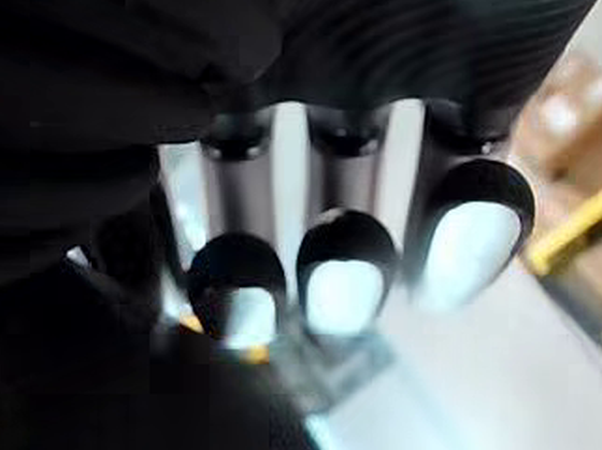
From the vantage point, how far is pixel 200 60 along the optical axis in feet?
0.210

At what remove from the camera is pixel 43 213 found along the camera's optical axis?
6.1cm

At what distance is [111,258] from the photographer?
0.343ft

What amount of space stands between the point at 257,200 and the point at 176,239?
18 millimetres

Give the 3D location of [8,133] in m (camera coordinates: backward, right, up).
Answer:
(-0.054, -0.028, 0.009)

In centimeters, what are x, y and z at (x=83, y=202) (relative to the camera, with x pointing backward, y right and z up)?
(-6.4, -2.5, 0.3)

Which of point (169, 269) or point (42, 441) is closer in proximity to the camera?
point (42, 441)

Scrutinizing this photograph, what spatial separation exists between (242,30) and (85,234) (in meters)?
0.032

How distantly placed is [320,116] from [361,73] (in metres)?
0.021

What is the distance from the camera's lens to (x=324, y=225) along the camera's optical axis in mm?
121

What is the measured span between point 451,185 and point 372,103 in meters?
0.026

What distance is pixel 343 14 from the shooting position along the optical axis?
7.9 cm

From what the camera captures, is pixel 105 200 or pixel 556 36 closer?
pixel 105 200

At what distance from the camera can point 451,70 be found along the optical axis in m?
0.094

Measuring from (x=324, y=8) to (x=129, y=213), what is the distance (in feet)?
0.159

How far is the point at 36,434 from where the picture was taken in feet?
0.221

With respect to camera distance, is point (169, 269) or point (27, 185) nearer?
point (27, 185)

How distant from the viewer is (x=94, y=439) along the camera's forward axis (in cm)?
7.2

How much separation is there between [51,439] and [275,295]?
56 millimetres

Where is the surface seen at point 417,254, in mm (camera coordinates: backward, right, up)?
(-122, 24, -7)

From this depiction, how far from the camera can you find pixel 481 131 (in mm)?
112
